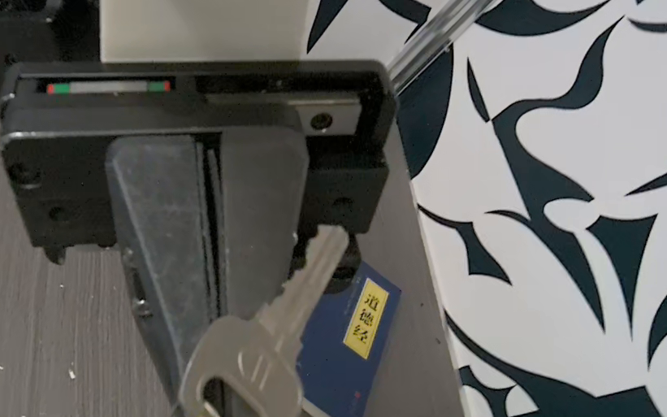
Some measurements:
> Less than 39 centimetres between the lens and the spot at pixel column 529, row 101? Reply YES or NO.
NO.
> Is the spot at pixel column 177, row 61 nearer the camera than the spot at pixel column 564, row 315, or is it the reverse?
The spot at pixel column 177, row 61.
> How far away from the viewer does the spot at pixel column 224, row 256 sit? (Unit: centimetres) Round it. Don't use digits.
Eleven centimetres.
> What depth does the camera see the spot at pixel column 283, row 210 at? (Unit: centimetres) Round it. Don't use digits.
Twelve centimetres.
> How far is the spot at pixel column 177, row 61 located from the spot at pixel column 283, row 210? (Unit: centimetres) Round it. Don't use digits.
Five centimetres.
